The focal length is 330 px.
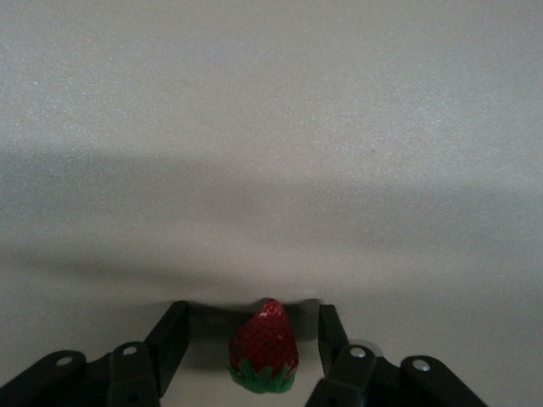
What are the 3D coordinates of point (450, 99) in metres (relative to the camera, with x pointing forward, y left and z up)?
(0.143, -0.078, 0.047)

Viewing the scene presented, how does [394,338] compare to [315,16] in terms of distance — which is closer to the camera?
[315,16]

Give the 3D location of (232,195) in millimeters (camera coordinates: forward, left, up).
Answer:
(142, 18, 5)

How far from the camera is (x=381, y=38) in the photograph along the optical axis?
0.451 ft

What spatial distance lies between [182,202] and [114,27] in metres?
0.074

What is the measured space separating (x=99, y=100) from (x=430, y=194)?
0.484 ft

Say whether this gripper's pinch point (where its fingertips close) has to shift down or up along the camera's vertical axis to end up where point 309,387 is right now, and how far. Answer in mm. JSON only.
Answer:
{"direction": "down", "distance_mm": 25}

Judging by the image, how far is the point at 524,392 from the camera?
6.64 inches

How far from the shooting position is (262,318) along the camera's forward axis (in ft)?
0.458

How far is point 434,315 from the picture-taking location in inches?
6.23

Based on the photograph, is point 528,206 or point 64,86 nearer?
point 64,86

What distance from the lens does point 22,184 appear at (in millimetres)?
134

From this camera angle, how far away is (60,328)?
5.64 inches

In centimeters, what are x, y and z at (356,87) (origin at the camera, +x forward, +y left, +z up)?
(14.0, -3.5, 5.1)

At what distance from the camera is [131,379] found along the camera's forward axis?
90mm

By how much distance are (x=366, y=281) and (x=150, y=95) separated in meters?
0.124

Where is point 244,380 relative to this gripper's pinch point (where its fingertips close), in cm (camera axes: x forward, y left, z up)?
(-2.9, 0.2, -1.0)

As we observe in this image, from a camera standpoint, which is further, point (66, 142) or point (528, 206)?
point (528, 206)

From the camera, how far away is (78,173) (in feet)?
0.443

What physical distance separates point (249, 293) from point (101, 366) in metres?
0.063

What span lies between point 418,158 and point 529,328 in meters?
0.106

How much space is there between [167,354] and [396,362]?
109mm

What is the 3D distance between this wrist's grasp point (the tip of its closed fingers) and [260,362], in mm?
32

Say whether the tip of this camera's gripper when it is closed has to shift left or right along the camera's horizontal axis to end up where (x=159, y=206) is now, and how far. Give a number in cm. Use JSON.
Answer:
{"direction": "left", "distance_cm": 3.8}

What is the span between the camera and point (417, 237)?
152 mm
